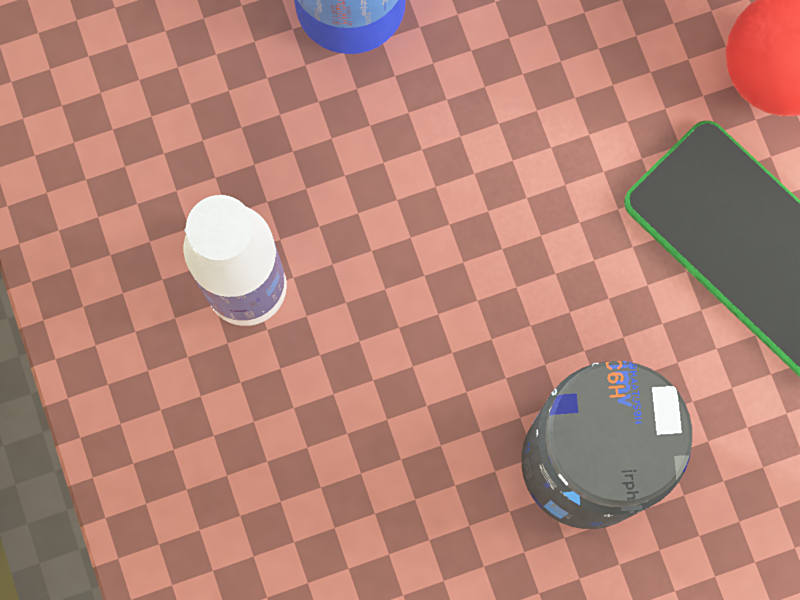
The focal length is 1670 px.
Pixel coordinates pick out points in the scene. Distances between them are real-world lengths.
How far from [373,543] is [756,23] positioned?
328mm

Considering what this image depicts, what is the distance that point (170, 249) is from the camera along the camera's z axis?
2.885 feet

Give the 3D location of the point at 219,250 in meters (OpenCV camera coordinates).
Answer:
(-0.081, -0.022, 0.747)

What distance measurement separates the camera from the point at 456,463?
857 millimetres

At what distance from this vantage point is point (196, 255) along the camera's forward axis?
76.7 cm

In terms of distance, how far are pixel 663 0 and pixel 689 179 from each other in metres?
0.104

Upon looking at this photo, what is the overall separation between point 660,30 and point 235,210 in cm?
28.4

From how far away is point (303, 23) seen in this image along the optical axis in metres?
0.891

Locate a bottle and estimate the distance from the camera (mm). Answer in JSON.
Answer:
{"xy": [234, 260], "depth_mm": 753}

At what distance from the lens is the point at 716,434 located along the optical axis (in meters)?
0.860

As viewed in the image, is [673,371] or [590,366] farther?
[673,371]

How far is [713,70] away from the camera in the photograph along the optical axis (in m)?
0.898

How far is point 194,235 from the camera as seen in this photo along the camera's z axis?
748mm

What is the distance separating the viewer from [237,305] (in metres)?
0.817

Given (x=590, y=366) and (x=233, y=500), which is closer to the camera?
(x=590, y=366)

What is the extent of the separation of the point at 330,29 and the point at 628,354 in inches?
9.03

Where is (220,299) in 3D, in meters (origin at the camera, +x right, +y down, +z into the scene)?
(-0.087, 0.000, 0.806)
